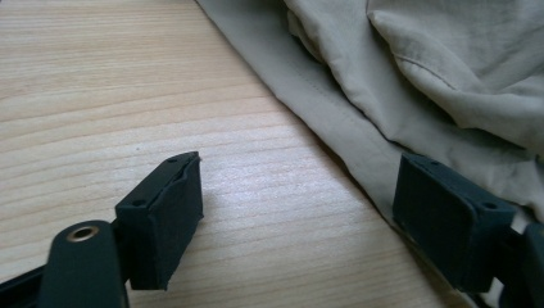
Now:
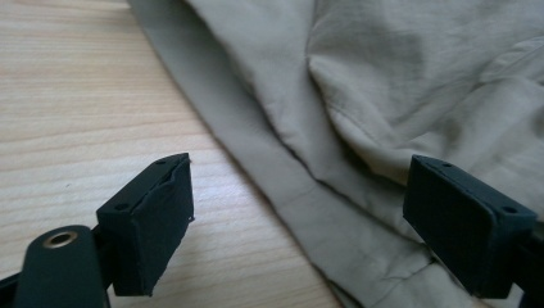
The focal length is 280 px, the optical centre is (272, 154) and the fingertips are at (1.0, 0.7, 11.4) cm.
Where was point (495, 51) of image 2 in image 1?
out of view
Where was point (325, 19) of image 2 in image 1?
out of view
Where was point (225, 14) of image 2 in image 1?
out of view
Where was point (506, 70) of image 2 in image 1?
out of view
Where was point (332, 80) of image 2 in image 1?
[404, 30]
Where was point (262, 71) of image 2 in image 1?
[326, 24]
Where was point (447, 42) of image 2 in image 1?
out of view
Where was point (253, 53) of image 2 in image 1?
[316, 5]
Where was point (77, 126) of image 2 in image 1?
[141, 93]
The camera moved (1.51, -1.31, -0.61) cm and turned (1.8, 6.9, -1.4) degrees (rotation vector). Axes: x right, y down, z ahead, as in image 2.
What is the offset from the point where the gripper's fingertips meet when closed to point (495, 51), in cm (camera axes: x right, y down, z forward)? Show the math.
In image 1: out of view, so can't triangulate
Depth: about 13.4 cm
Right of the camera: about 10.9 cm
Down from the camera: about -5.0 cm
Offset = (right, down, depth) - fingertips = (10.9, -5.0, 13.4) - (1.0, 0.7, 11.4) = (9.9, -5.7, 2.0) cm
Would the fingertips close on that exact spot? no
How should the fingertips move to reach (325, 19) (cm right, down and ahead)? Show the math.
In image 1: out of view, so can't triangulate
Depth: about 15.8 cm
Right of the camera = (x - centre x) * depth / focal length = (325 - 272) * 15.8 / 280 = 3.0 cm
Down from the camera = (y - centre y) * depth / focal length = (19 - 154) * 15.8 / 280 = -7.6 cm
Offset = (right, down, depth) - fingertips = (3.0, -7.6, 15.8) - (1.0, 0.7, 11.4) = (2.0, -8.3, 4.4) cm
Would the fingertips close on that exact spot? no
